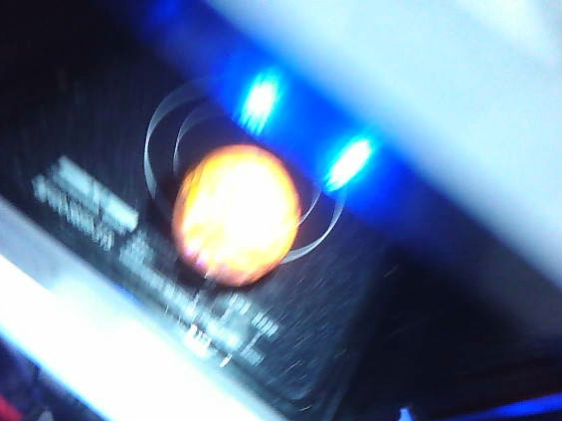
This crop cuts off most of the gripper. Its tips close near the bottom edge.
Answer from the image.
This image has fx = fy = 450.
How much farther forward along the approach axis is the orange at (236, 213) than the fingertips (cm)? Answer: roughly 15.5 centimeters
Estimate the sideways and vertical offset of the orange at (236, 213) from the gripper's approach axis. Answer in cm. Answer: left by 1.2 centimeters / down by 3.6 centimeters
